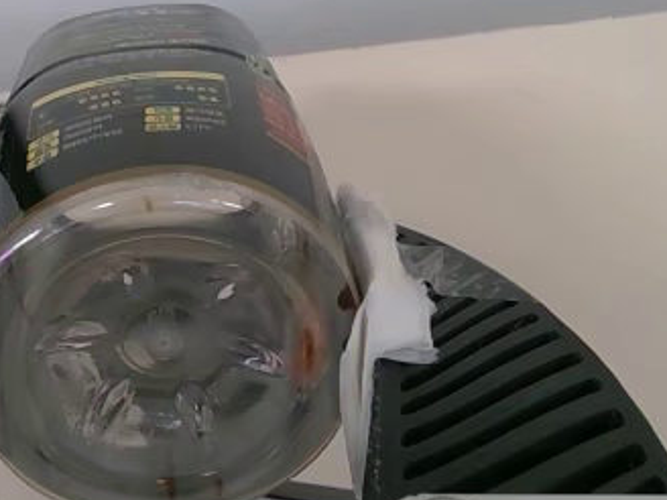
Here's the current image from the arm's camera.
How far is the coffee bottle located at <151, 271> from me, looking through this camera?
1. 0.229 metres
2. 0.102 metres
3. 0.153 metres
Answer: 2
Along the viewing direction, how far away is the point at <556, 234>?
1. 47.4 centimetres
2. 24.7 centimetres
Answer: 2
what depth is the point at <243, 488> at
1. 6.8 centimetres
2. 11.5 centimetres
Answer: 2
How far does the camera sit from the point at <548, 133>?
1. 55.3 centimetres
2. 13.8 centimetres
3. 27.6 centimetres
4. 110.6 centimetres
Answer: 3
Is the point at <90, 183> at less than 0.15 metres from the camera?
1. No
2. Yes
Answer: 2
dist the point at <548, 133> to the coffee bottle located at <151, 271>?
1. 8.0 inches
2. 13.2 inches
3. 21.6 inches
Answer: 1
